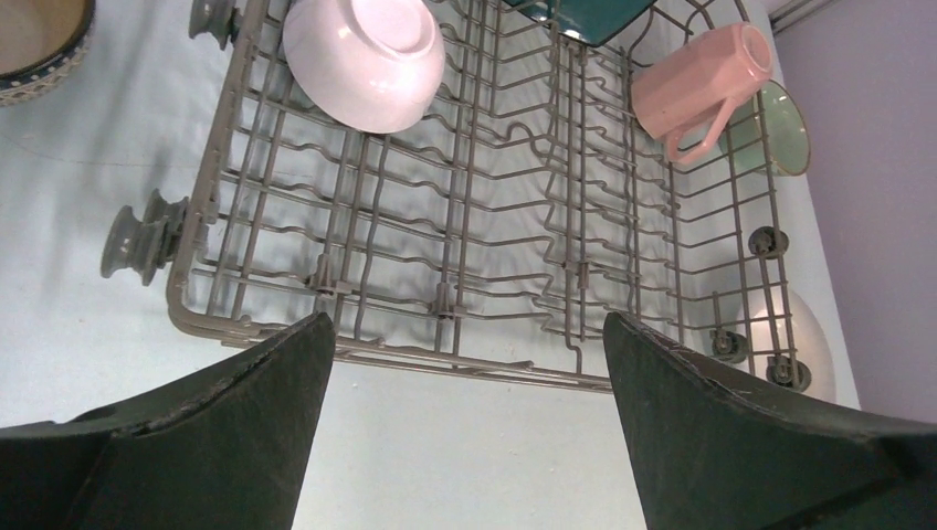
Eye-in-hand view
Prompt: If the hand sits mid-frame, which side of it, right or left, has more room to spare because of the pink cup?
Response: Left

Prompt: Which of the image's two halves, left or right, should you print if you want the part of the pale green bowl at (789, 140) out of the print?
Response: Left

